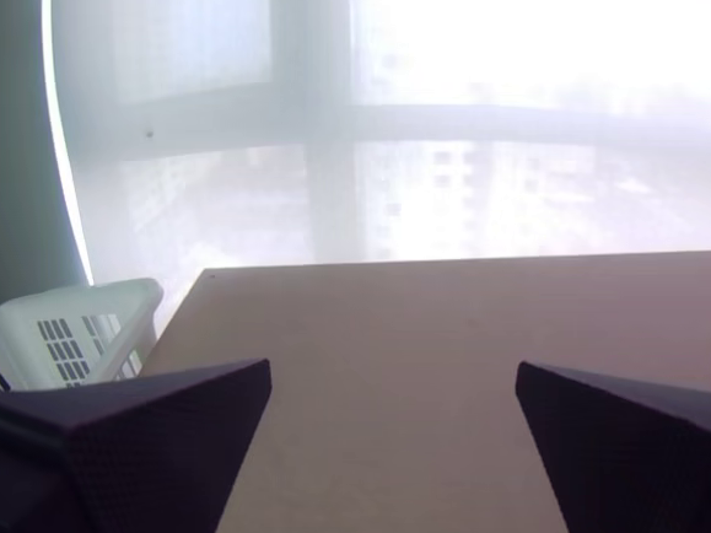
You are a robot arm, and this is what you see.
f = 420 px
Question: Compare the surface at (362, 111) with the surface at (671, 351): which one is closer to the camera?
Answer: The surface at (671, 351) sits closer.

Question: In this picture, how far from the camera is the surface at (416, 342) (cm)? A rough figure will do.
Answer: It's 43cm away.

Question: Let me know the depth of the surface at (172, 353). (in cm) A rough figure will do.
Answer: 44cm, roughly.

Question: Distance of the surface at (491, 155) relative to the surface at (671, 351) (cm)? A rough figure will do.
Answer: Just about 45cm.

